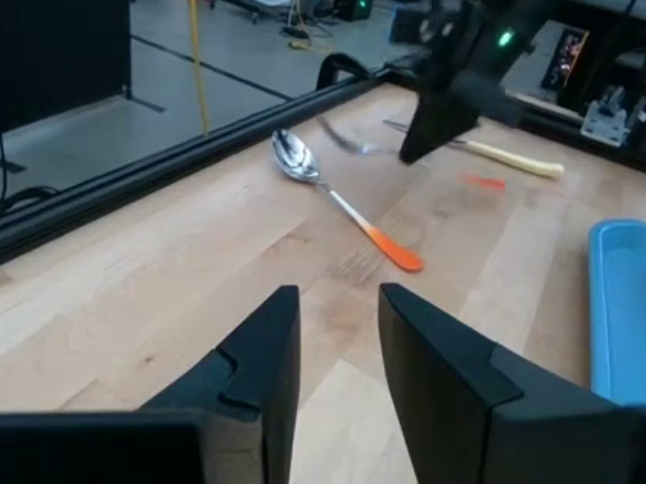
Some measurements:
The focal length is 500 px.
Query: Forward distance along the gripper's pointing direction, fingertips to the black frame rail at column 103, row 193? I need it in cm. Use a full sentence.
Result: In the pointing direction, the distance still to close between the jaws and the black frame rail at column 103, row 193 is 27.6 centimeters.
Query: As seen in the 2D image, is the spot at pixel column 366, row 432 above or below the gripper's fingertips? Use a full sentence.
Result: The spot at pixel column 366, row 432 appears below the gripper's fingertips in the 2D image.
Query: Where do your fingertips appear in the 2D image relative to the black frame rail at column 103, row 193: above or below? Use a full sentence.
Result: The fingertips appear below the black frame rail at column 103, row 193 in the 2D image.
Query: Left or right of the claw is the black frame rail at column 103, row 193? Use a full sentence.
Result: Compared with the jaws, the black frame rail at column 103, row 193 is off to the left.
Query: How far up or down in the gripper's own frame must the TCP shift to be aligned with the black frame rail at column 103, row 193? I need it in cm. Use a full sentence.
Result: The TCP, moving up or down in the end effector's frame to center on the black frame rail at column 103, row 193, needs to go 6.4 centimeters down.
